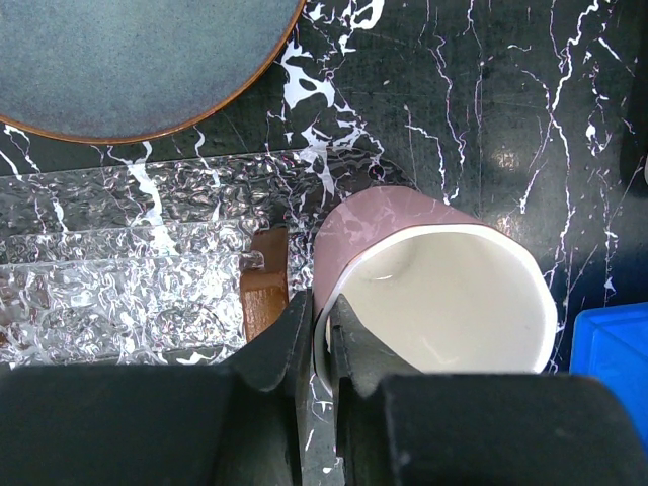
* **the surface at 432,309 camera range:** 20.1 cm
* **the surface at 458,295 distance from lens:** 18.7 cm
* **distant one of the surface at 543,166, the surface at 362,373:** The surface at 543,166
